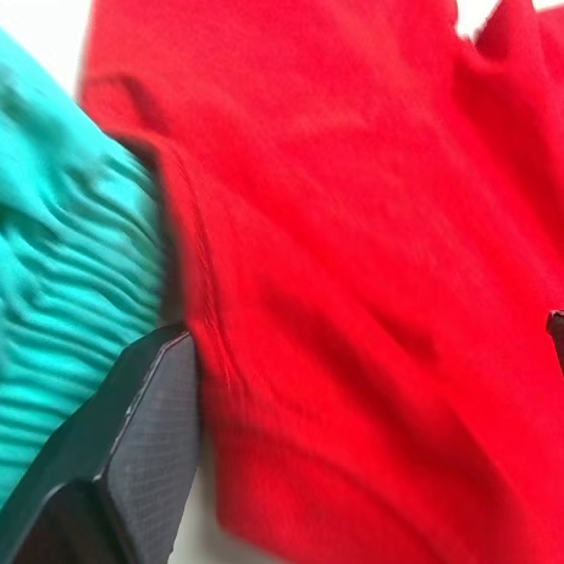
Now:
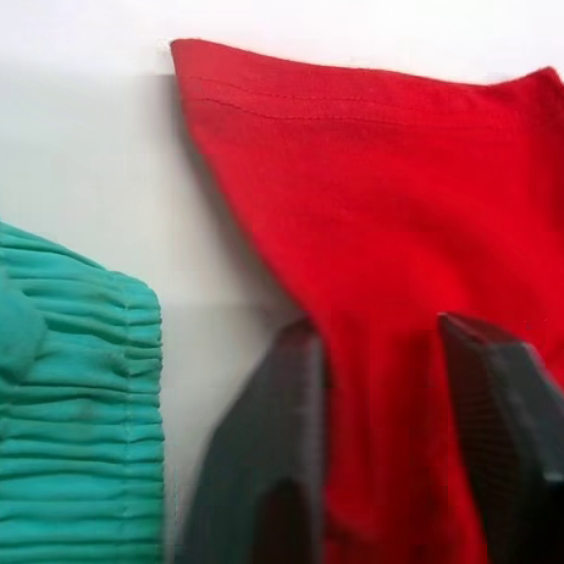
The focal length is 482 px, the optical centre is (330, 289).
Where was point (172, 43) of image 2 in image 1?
out of view
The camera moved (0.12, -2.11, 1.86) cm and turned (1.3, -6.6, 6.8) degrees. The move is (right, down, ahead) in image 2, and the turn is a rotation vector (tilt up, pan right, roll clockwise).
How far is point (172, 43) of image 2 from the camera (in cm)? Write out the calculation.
Same point in image 1: out of view, so can't triangulate
Depth by eye ≈ 11.8 cm
